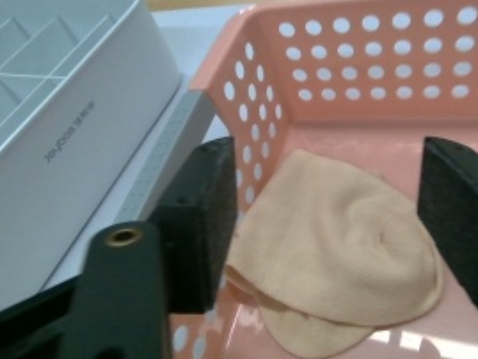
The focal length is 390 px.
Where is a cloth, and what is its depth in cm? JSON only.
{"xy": [336, 262], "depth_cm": 17.3}
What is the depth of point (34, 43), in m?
0.317
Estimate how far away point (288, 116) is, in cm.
25.1
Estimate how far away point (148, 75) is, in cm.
27.7
